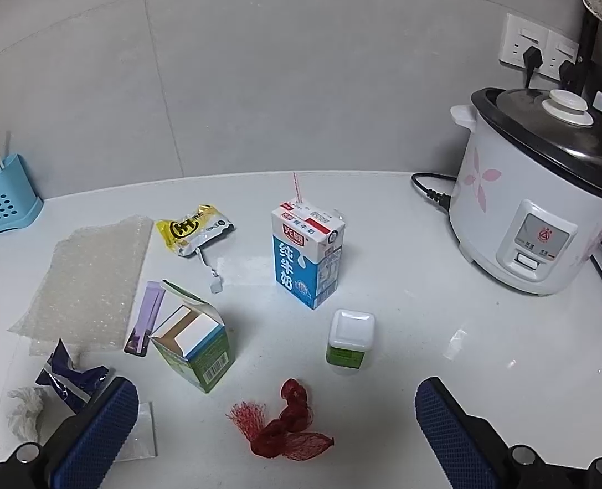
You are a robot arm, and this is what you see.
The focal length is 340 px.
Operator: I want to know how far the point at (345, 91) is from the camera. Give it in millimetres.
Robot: About 481mm
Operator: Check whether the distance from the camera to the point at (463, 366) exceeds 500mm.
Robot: No
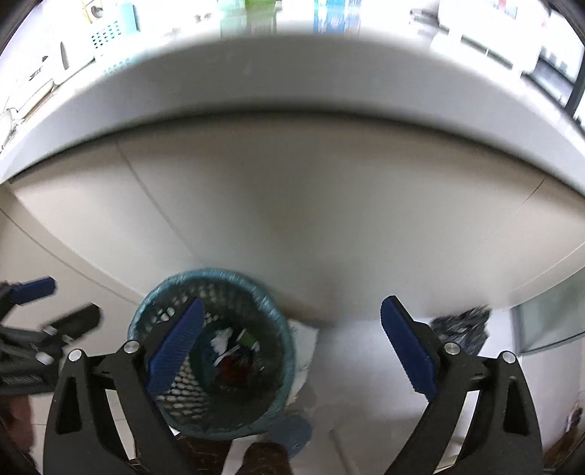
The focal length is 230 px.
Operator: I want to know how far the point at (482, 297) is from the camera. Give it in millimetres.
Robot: About 462mm
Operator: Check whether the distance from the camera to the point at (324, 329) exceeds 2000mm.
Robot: No
